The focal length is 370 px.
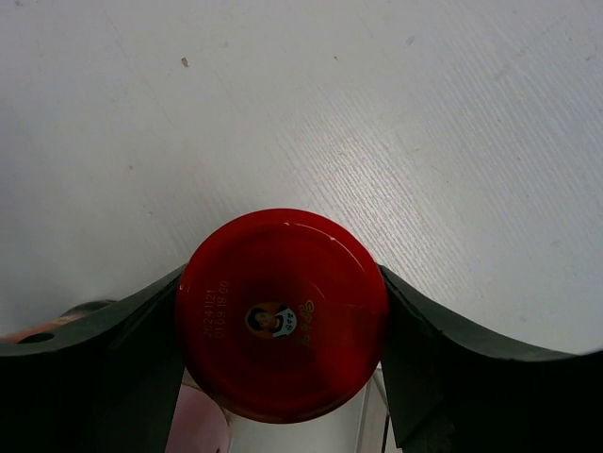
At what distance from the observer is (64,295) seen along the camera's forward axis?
0.245m

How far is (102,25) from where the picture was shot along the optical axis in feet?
0.810

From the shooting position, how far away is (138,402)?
0.091 metres

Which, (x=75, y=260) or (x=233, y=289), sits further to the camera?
(x=75, y=260)

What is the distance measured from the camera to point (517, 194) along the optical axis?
24.4 cm

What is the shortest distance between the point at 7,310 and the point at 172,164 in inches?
5.85

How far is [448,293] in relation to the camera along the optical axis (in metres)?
0.243

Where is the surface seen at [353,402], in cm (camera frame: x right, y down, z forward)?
(3.4, 11.3, 24.3)

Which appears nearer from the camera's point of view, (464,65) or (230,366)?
(230,366)

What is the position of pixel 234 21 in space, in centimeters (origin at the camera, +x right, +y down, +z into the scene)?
(-4.6, -14.2, 24.6)

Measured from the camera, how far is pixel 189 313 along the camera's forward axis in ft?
0.357

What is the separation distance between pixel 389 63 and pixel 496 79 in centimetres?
7.2

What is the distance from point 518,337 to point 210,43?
0.284 meters

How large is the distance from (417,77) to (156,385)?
0.773 ft

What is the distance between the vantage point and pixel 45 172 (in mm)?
246

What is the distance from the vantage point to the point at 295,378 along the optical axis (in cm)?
11.0

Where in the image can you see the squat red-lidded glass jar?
(284, 314)
